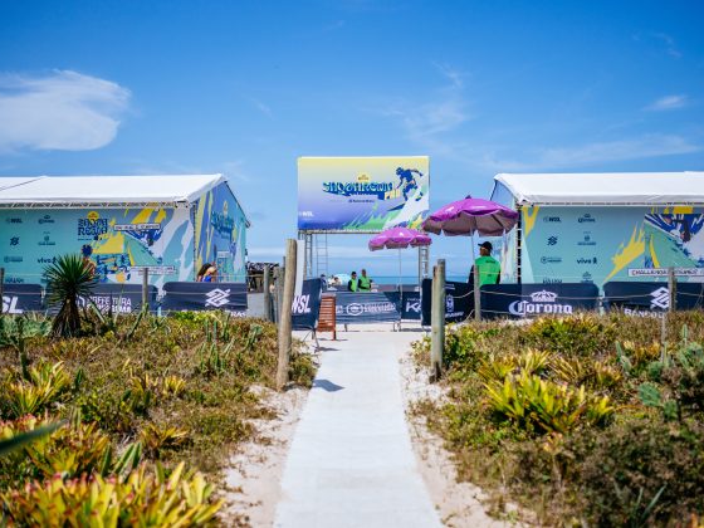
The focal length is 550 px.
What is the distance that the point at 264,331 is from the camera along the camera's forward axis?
10848 millimetres

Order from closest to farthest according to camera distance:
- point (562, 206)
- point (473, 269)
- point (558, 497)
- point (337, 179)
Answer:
point (558, 497)
point (473, 269)
point (562, 206)
point (337, 179)

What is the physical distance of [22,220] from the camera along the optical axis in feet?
64.5

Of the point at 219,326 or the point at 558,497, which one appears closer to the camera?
the point at 558,497

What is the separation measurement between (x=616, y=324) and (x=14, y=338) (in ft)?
34.8

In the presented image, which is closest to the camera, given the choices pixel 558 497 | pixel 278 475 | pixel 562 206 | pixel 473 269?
pixel 558 497

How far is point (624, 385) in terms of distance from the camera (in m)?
6.94

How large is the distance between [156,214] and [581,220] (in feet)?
47.4

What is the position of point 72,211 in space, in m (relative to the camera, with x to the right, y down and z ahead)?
(-9.95, -1.86, 19.54)

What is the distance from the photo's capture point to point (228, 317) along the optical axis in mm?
10493

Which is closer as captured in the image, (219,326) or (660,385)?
(660,385)

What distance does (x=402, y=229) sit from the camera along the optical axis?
2038cm

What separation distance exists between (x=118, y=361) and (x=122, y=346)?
1.07m

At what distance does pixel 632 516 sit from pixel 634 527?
8 centimetres

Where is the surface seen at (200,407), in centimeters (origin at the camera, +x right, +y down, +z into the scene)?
(-186, 176, 672)

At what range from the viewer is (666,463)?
4.10m

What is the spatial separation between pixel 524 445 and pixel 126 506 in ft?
11.6

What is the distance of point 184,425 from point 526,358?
4.62 m

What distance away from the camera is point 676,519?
153 inches

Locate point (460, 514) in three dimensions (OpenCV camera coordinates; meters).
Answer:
(0.89, 2.06, 4.48)

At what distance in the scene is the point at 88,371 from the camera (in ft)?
25.9

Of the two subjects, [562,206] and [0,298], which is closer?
[0,298]

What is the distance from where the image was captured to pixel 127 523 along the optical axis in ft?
10.9
